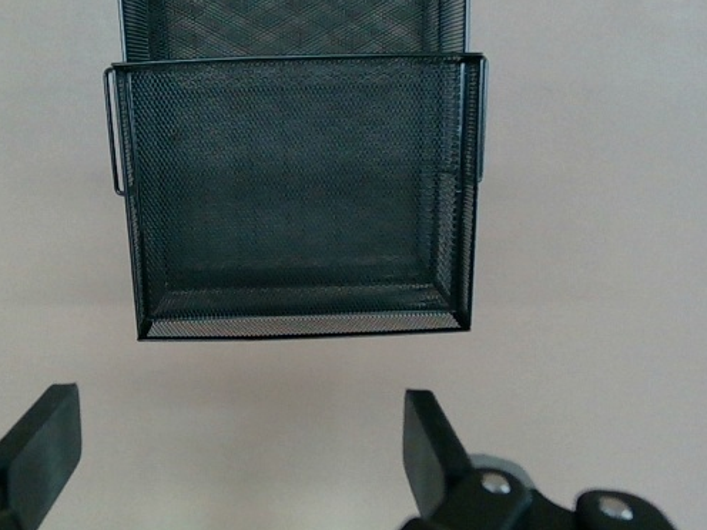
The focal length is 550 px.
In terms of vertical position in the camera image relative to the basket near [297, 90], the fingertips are further down.
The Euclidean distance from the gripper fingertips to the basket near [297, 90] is 0.39 m.
